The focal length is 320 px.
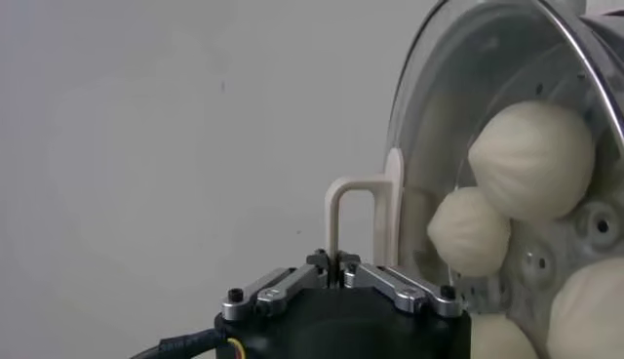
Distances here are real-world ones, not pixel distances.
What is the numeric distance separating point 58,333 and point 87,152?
32.9 centimetres

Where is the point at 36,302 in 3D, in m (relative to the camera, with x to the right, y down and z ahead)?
(-0.488, 0.210, 0.556)

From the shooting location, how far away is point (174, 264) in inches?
21.42

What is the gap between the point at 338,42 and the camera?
1.610 ft

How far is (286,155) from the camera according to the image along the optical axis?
1.698 feet

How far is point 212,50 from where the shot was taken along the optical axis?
499 millimetres

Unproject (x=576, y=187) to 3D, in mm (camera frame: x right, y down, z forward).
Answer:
(150, 3, 181)

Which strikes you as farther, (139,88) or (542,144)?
(139,88)

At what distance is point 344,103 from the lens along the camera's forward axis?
1.654ft

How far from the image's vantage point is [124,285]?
550mm

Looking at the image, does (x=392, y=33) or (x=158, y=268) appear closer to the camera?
(x=392, y=33)

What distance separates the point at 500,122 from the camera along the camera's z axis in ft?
0.67

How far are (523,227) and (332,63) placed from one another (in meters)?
0.36

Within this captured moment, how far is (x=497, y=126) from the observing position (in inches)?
7.98

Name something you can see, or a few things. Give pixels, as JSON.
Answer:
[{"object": "round glass lid", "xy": [440, 117]}]

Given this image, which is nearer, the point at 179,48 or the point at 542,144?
the point at 542,144

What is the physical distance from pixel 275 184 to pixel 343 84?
193 mm

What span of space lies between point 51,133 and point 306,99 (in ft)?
1.38
